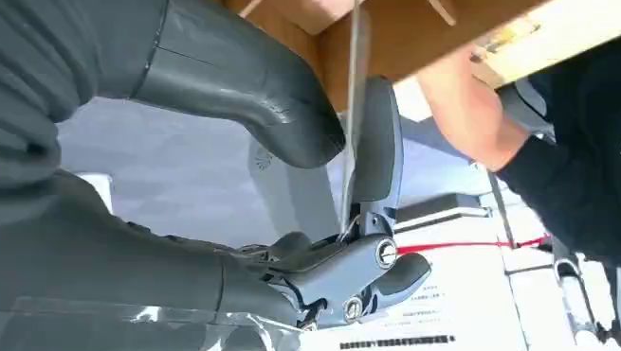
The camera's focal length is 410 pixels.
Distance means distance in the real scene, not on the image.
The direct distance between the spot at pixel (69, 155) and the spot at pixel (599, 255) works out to 9 ft.
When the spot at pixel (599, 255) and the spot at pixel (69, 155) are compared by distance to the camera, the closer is the spot at pixel (599, 255).
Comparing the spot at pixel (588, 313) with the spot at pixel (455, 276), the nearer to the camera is the spot at pixel (588, 313).
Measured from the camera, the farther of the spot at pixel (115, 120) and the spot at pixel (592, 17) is the spot at pixel (115, 120).
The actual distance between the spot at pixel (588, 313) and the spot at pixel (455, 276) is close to 12 ft.
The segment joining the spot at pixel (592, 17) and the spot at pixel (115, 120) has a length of 7 ft.
